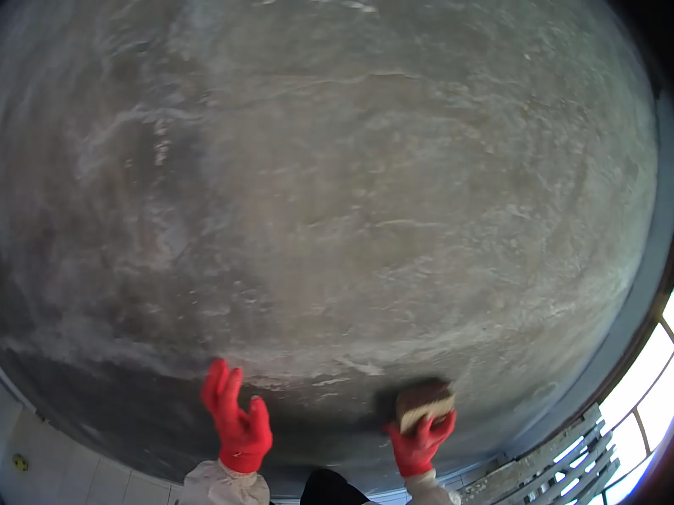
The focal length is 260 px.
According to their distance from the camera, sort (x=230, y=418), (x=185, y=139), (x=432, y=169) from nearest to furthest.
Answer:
(x=185, y=139) < (x=432, y=169) < (x=230, y=418)

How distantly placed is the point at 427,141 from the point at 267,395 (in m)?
0.400

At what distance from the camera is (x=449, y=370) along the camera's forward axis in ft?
1.209

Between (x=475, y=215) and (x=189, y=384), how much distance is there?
0.461 m

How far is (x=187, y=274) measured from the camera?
23.5cm

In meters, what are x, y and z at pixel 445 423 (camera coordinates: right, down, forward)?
(0.211, 0.308, 0.368)

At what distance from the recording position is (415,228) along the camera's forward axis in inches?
9.55

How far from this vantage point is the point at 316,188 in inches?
8.36

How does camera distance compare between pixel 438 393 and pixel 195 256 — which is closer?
pixel 195 256

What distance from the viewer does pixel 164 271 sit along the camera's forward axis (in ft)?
0.747

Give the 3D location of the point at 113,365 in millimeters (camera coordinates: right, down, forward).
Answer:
(-384, 199, 291)

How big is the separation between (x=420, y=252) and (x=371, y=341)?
0.130m

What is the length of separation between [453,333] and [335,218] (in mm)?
240

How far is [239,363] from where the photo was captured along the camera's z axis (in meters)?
0.303

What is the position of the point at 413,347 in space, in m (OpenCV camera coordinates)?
(0.107, 0.128, 0.326)

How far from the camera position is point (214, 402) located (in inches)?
9.68

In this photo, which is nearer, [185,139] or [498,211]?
[185,139]

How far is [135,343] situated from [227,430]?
0.186m

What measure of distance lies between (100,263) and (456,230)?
40.4 centimetres

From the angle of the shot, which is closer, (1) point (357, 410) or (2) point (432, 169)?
(2) point (432, 169)

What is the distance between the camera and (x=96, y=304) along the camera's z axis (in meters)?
0.234

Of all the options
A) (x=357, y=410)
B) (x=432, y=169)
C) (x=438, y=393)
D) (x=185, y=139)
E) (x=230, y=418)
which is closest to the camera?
(x=185, y=139)

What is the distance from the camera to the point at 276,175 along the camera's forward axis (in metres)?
0.202
